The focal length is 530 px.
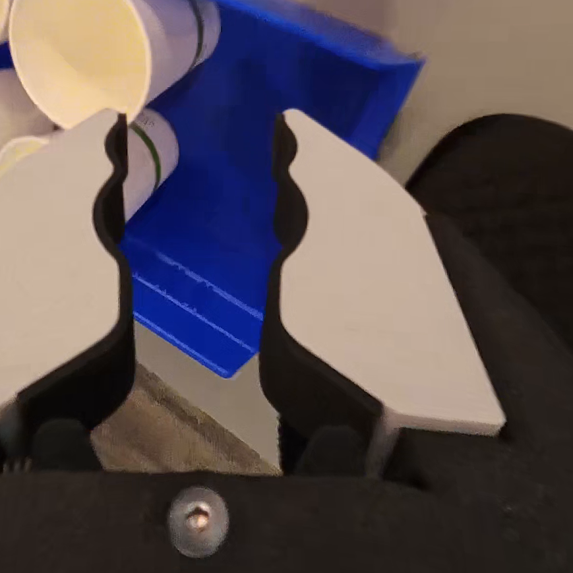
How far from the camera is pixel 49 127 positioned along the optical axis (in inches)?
13.75

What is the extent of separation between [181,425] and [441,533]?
1859mm

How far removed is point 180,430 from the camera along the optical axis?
1.85m

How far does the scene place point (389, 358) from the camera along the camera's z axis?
7.7cm

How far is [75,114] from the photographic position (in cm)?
25.9

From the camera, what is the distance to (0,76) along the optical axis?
320 millimetres

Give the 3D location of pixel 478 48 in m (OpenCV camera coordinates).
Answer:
(0.103, -0.131, 0.283)

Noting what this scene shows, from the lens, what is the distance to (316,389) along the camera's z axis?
0.248 ft

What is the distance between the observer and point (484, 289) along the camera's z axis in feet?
0.29

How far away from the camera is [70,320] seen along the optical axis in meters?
0.07

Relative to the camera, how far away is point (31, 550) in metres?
0.05

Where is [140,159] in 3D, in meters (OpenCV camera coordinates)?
(-0.096, -0.084, 0.329)

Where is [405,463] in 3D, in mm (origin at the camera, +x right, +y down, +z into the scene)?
(13, 19, 72)
